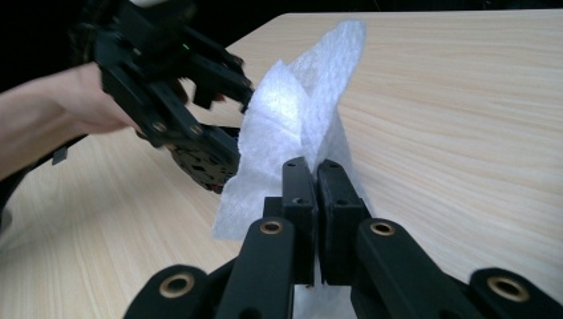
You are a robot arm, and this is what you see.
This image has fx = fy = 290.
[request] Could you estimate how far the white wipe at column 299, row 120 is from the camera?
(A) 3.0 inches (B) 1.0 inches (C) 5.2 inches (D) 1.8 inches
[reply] (C)
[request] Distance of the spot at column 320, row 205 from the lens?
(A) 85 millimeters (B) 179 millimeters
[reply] (A)
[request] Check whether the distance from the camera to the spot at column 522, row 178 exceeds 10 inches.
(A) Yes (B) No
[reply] (B)
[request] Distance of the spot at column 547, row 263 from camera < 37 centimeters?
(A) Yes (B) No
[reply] (A)
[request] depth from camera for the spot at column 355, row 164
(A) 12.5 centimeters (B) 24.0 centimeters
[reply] (B)
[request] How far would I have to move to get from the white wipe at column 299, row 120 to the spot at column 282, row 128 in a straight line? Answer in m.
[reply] 0.010 meters
